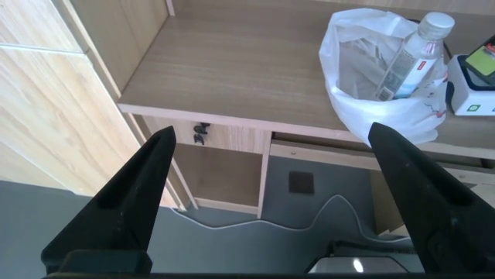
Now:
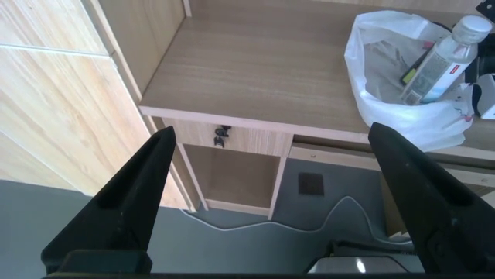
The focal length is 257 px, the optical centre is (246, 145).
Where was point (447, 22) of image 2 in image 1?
hidden
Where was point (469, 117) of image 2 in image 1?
[441, 113]
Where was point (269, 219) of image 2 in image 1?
[258, 218]
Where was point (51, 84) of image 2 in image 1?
[30, 82]
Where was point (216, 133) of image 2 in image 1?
[195, 131]
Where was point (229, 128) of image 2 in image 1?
[208, 125]
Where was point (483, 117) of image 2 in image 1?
[456, 113]
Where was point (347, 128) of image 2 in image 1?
[323, 124]
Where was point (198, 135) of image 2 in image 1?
[179, 132]
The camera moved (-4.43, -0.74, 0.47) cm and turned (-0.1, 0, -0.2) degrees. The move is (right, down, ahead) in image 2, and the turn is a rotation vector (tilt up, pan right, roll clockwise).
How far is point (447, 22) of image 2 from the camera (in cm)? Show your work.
Match in image 1: hidden, so can't triangulate
Depth ~ 67.6 cm
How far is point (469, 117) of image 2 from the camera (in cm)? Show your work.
Match in image 1: (441, 113)
Lens distortion: small
With the camera's turn undone = (441, 113) rotated by (0.1, 0, 0.2) degrees = (441, 113)
Shift in x = 441 - 469 = -28 px
Pixels from centre = 441 - 246 = 195 px
Depth = (focal length * move right - pixels from centre * move ahead) / shift = (257 * (-4.43) - 195 * 0.47) / (-28) = (-1138.51 - 91.65) / (-28) = -1230.16 / (-28) = 43.9 cm
